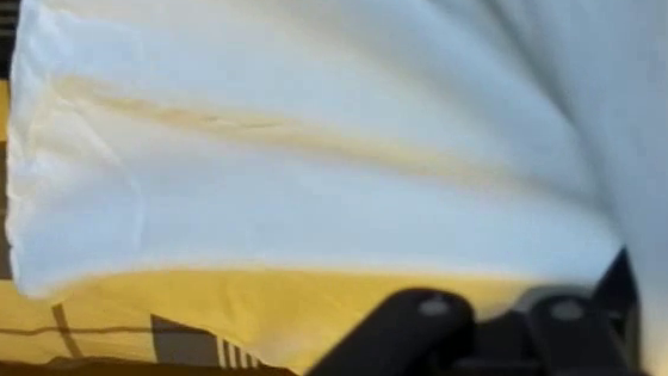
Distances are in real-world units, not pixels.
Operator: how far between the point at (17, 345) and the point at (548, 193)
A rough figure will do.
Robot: about 859 millimetres
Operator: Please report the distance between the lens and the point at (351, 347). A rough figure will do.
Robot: about 119 millimetres
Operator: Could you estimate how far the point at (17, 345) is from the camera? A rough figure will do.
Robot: about 912 millimetres
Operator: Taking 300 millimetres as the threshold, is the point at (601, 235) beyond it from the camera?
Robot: no
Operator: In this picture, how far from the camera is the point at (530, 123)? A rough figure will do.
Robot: about 133 millimetres
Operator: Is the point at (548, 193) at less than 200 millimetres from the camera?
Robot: yes
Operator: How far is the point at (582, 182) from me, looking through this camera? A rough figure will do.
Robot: about 131 millimetres
